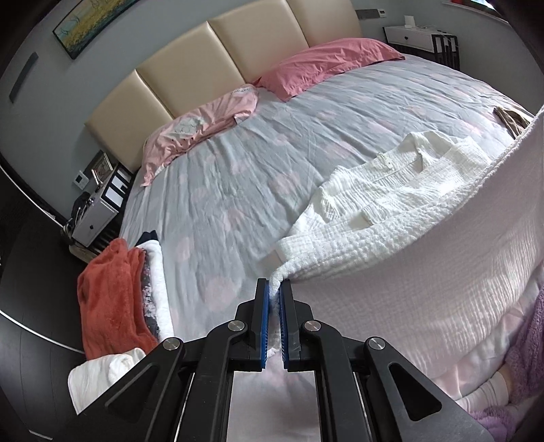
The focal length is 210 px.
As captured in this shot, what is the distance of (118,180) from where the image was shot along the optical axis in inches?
39.72

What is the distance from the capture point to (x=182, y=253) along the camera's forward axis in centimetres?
48.0

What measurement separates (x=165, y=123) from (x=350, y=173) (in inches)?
43.42

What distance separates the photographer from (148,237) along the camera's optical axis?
52.7 cm

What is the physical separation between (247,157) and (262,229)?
276 millimetres

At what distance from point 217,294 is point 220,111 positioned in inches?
32.34

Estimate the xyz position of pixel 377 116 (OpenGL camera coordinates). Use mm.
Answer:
(290, 315, -460)

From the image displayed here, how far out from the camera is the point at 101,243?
1.051 m

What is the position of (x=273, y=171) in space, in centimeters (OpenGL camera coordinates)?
(0.5, 14.5, -49.9)

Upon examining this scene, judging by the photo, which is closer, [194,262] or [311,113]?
[194,262]

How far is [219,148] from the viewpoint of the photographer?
0.700 m

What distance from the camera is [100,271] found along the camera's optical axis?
343 millimetres

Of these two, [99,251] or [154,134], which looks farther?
[99,251]

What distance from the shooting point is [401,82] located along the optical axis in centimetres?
51.7

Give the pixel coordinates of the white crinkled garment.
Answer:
(391, 204)

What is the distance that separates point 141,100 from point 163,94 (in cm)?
13.4

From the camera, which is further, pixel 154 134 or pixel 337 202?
pixel 154 134

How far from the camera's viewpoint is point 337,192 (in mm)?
373
